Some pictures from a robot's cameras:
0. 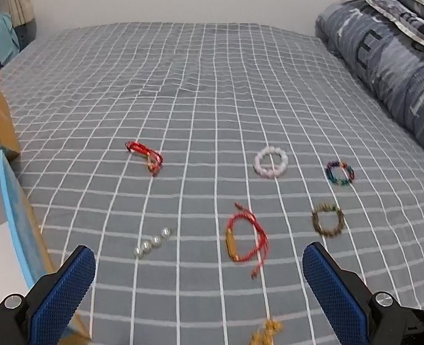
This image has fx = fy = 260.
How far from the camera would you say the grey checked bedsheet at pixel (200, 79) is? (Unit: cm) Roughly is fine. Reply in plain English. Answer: Roughly 71 centimetres from the viewpoint.
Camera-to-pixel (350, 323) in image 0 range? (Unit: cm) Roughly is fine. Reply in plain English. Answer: Roughly 7 centimetres.
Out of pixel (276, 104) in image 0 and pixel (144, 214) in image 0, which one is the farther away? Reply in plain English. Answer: Looks like pixel (276, 104) in image 0.
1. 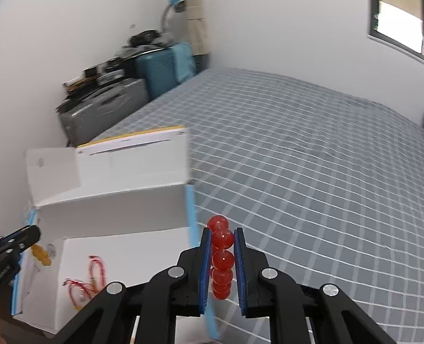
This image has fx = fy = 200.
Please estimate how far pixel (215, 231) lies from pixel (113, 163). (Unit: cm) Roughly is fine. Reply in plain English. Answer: About 49 centimetres apart.
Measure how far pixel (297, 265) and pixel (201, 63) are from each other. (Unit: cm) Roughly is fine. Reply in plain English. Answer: I get 132 centimetres.
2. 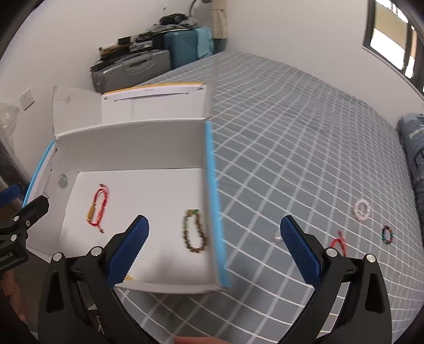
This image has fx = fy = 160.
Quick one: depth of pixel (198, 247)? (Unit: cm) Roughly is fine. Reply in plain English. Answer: That's 24 centimetres.
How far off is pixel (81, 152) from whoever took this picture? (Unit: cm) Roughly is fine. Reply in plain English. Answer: I'd say 26 centimetres.
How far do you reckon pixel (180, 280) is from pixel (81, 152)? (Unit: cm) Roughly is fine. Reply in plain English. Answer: Somewhere around 32 centimetres.
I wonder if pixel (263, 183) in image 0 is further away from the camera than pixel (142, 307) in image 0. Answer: Yes.
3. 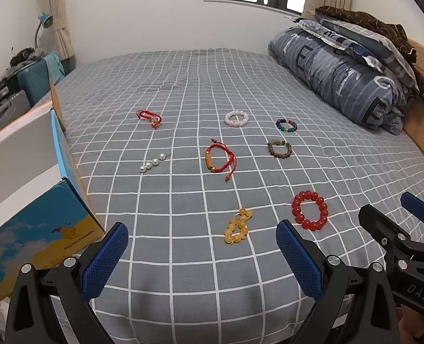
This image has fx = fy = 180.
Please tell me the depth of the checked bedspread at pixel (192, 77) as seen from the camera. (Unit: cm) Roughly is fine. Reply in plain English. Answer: 73 centimetres from the camera.
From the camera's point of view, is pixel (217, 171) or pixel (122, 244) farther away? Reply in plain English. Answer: Pixel (217, 171), it's more distant.
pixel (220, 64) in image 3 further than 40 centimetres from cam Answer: Yes.
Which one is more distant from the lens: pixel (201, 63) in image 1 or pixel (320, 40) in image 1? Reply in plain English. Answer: Farther: pixel (201, 63) in image 1
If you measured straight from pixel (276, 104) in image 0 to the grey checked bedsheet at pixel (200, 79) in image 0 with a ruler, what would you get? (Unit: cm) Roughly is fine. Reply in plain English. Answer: About 23 centimetres, straight-line.
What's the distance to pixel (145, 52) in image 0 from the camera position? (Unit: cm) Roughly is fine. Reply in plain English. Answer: Around 83 centimetres.
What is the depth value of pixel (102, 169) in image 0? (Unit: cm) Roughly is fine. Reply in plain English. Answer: About 40 centimetres from the camera.
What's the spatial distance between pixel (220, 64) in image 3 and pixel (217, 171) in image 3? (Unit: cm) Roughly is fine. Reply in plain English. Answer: I get 81 centimetres.
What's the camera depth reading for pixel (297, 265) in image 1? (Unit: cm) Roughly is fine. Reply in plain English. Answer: About 30 centimetres.
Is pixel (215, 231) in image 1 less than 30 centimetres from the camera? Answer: Yes.
